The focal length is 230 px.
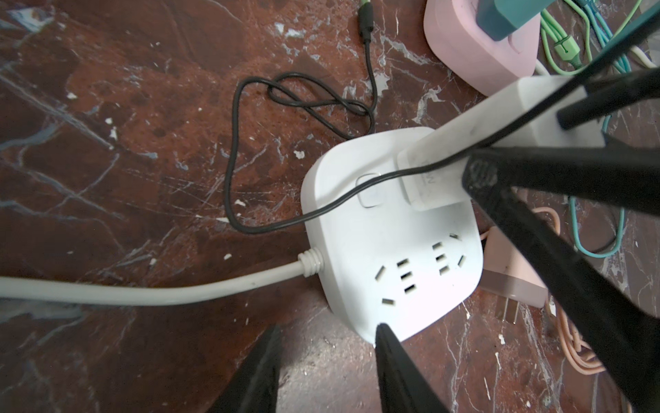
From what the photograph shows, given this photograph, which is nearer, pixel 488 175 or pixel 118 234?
pixel 488 175

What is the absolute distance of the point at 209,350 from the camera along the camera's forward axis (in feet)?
0.357

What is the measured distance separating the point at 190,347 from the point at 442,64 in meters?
0.246

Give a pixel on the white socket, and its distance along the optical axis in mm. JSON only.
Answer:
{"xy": [392, 257], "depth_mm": 116}

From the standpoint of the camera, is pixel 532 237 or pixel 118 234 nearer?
pixel 532 237

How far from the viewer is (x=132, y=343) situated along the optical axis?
0.099m

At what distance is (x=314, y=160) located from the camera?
139mm

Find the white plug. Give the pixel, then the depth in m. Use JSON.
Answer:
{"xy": [482, 123], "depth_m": 0.085}

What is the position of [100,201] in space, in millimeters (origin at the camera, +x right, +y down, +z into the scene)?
(-98, -2, 100)

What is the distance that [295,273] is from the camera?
11.3cm

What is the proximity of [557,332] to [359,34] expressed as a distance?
0.290 m

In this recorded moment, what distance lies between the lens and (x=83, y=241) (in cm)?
9.6

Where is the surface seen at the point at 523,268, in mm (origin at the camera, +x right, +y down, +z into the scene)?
(132, 40, 157)

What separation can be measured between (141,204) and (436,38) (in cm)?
21.6

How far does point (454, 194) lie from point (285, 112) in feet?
0.325

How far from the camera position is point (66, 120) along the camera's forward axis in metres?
0.098

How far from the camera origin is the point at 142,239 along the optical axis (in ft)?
0.341

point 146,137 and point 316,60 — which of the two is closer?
point 146,137

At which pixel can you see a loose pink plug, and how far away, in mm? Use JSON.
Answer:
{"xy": [514, 283], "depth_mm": 155}

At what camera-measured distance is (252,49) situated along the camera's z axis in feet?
0.434
